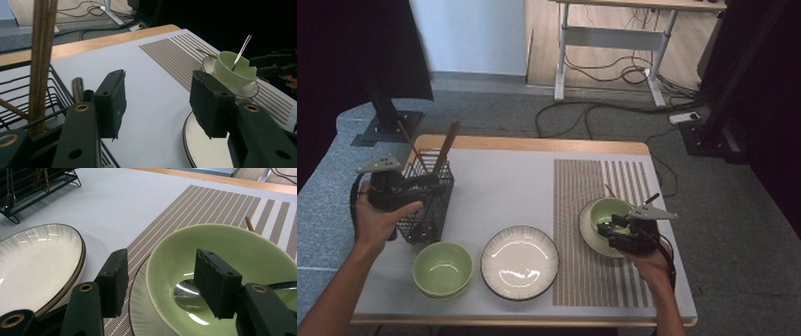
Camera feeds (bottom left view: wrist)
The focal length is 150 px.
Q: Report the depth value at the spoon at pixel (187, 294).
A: ~6.4 in
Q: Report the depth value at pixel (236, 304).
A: ~2.8 in
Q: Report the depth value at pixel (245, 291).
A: ~2.6 in
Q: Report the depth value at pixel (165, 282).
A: ~6.8 in
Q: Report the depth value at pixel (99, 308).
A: ~2.2 in
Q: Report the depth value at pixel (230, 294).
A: ~2.8 in
